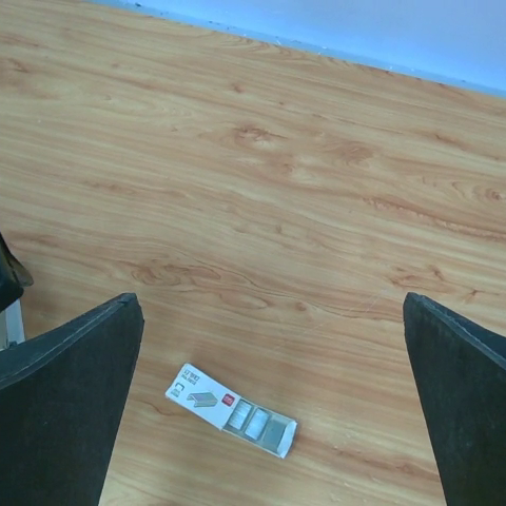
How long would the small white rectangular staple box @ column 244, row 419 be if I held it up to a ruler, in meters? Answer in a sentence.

Measured along its longest side, the small white rectangular staple box @ column 244, row 419 is about 0.106 m.

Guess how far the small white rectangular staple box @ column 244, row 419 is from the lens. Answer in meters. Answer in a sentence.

From the lens, the small white rectangular staple box @ column 244, row 419 is about 0.358 m away.

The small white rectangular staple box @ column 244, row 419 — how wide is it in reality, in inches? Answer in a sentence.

The real width of the small white rectangular staple box @ column 244, row 419 is roughly 1.1 in.

